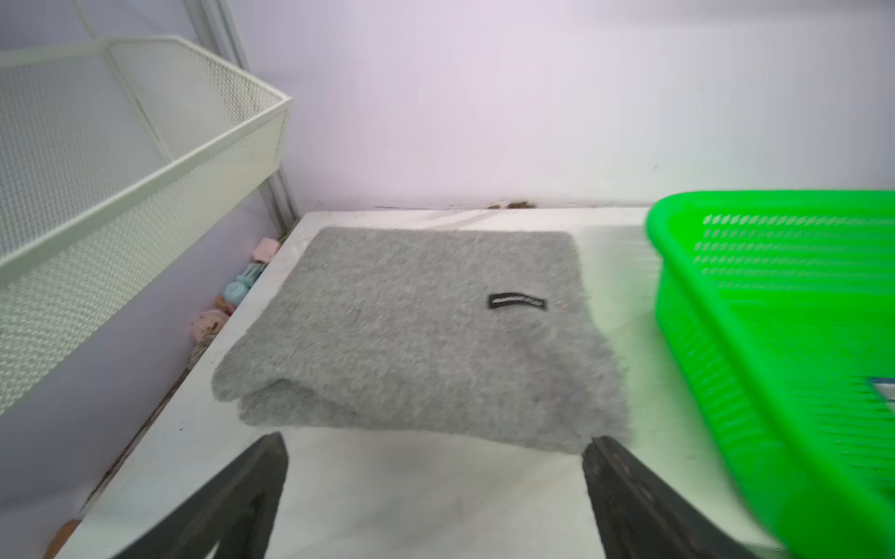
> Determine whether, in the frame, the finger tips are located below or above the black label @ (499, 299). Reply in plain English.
The finger tips appear below the black label @ (499, 299) in the frame.
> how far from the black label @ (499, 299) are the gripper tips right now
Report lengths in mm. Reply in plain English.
The distance from the fingertips to the black label @ (499, 299) is 209 mm.
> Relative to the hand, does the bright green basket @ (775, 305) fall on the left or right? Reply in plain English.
Relative to my fingers, the bright green basket @ (775, 305) is on my right.
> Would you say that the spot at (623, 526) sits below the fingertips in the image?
Yes.
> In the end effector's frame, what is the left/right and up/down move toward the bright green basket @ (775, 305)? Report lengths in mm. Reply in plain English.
The alignment correction needed for the bright green basket @ (775, 305) in gripper coordinates is 315 mm to the right and 69 mm down.
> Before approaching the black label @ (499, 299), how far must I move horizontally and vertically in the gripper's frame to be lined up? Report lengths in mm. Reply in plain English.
The alignment correction needed for the black label @ (499, 299) in the tool frame is 52 mm to the right and 64 mm down.
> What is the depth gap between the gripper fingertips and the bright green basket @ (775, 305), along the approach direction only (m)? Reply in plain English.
Along where the gripper points, the separation between its tips and the bright green basket @ (775, 305) is 0.189 m.
